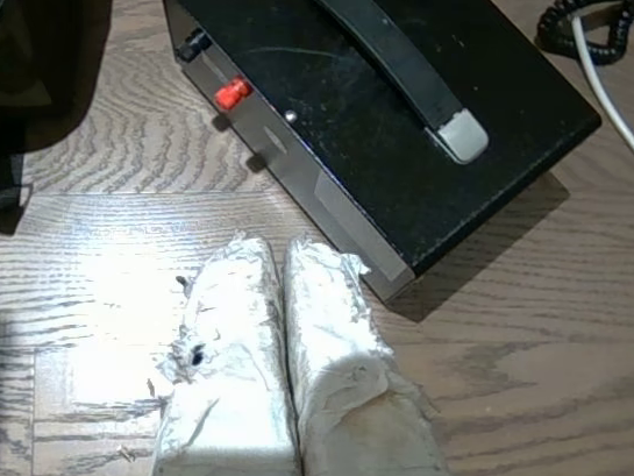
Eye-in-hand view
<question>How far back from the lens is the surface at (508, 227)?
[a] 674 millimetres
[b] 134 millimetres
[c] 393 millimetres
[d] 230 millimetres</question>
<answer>[a] 674 millimetres</answer>
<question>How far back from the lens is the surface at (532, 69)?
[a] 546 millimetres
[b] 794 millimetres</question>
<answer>[a] 546 millimetres</answer>
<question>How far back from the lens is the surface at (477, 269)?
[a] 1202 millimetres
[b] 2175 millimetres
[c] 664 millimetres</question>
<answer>[c] 664 millimetres</answer>
